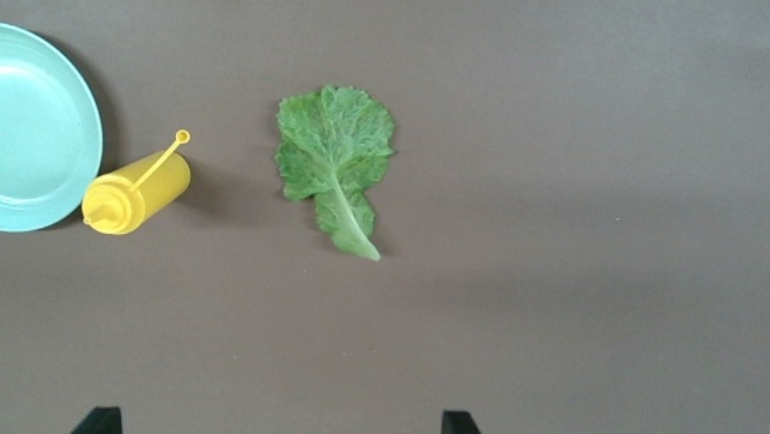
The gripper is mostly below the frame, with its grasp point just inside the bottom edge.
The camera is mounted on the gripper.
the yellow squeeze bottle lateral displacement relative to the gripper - Left 132 mm.
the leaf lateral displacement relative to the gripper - Right 25 mm.
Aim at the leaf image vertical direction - Up.
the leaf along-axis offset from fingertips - 365 mm.
